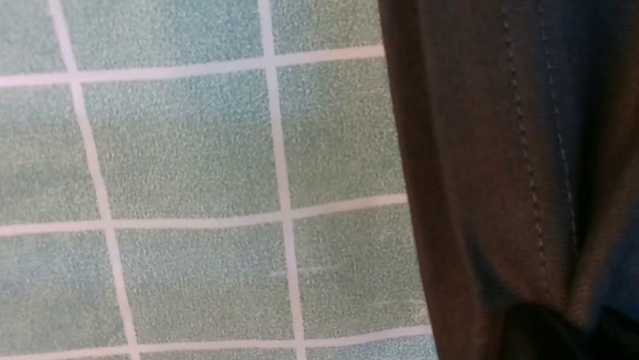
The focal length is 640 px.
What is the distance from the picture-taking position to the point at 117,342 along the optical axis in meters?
0.18

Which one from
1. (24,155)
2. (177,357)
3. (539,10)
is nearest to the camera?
(539,10)

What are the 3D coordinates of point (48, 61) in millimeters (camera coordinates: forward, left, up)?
(156, 65, 28)

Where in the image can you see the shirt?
(532,109)

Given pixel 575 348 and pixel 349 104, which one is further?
pixel 349 104

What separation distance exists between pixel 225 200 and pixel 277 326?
4.0 cm

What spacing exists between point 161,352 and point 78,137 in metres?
0.07

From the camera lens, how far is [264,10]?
0.510 feet

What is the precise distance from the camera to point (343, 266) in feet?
0.58

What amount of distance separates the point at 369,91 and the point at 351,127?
10mm

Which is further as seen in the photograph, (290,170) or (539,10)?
(290,170)

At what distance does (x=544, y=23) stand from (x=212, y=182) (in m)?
0.09

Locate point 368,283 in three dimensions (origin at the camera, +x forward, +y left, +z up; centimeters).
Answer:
(17.9, -1.4, -2.9)

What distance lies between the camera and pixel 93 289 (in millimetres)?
176

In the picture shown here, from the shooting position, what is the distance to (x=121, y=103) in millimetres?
160

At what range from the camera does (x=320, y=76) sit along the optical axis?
0.16 m

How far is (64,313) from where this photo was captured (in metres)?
0.18

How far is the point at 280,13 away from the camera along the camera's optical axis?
6.13 inches
